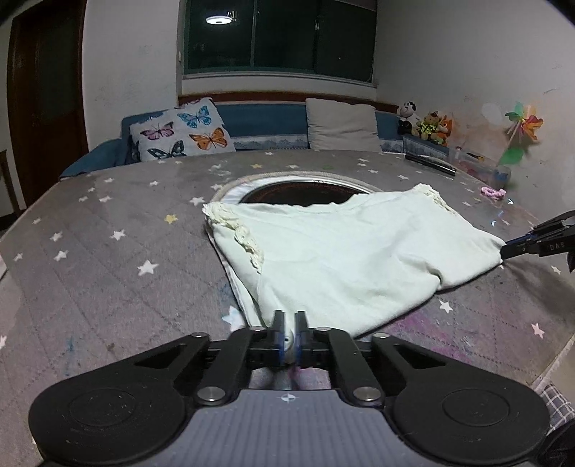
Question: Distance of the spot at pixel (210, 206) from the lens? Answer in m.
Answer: Somewhere near 0.304 meters.

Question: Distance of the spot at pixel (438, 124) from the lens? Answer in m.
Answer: Somewhere near 1.796 meters.

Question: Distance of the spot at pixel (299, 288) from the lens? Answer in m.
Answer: Somewhere near 0.219 meters.

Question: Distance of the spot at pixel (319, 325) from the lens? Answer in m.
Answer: Somewhere near 0.195 meters.

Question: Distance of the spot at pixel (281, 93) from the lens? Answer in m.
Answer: Somewhere near 2.067 meters.

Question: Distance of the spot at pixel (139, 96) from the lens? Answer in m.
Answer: Somewhere near 1.522 meters.

